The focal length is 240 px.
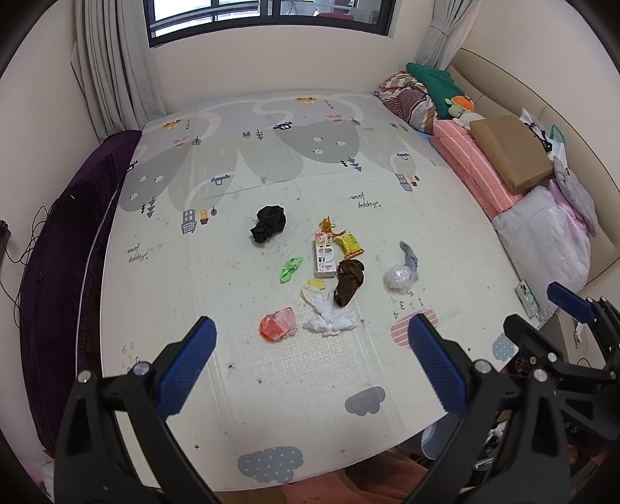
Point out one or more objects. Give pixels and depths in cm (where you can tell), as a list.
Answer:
- brown box [511, 152]
- green strip [290, 268]: 63.0 cm
- patterned play mat [295, 387]: 49.3 cm
- brown cloth wad [350, 281]: 58.7 cm
- clear plastic ball [398, 277]
- purple cover [70, 240]

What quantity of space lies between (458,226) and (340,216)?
48.1cm

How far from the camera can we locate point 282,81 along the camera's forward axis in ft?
3.945

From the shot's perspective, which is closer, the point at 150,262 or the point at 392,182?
the point at 150,262

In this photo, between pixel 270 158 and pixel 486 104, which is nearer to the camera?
pixel 270 158

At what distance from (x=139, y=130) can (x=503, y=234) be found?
1.977 metres

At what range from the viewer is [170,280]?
1.929 ft

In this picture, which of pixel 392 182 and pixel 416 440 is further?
pixel 392 182

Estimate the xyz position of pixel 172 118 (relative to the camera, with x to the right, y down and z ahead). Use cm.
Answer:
(-80.9, -77.5, 105.4)

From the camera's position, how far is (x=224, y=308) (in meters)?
0.573

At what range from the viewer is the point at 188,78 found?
972mm

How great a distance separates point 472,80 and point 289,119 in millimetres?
1322

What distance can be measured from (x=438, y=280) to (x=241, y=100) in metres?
1.358

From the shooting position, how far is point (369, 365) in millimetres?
534

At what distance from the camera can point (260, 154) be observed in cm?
88.7

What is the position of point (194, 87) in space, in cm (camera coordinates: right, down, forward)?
(-69.6, -97.5, 103.8)

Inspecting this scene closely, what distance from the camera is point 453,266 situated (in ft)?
2.305

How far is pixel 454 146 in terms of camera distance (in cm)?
92.3
